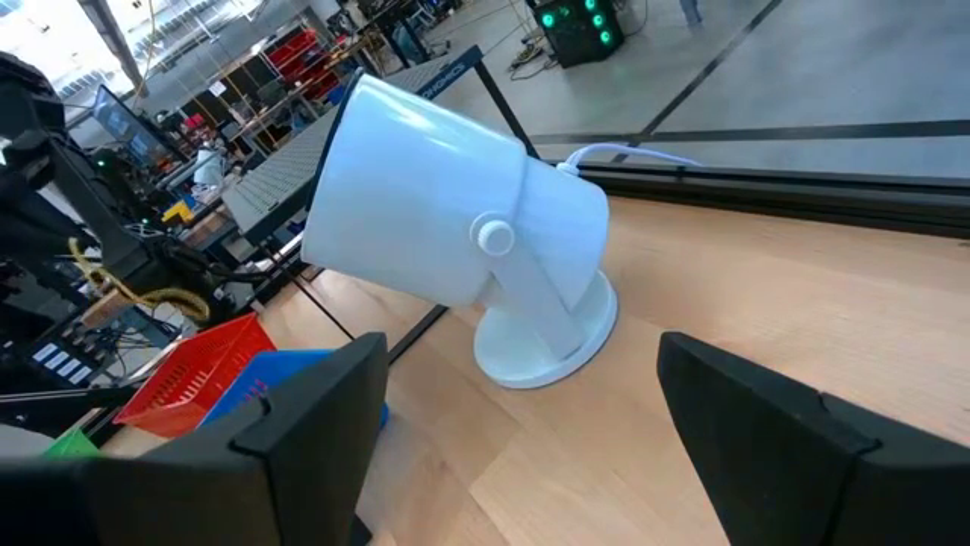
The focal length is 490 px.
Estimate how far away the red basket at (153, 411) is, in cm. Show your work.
True size ~ 15.6 cm
Edge pixels: (145, 428), (255, 317)
Size in pixels = sqrt((255 - 145)**2 + (428 - 317)**2) = 156 px
Distance from the camera = focal length * true size / size in pixels = 490 * 15.6 / 156 = 49.0 cm
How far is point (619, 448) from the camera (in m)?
0.243
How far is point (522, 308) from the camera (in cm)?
26.2
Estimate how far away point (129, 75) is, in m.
3.609
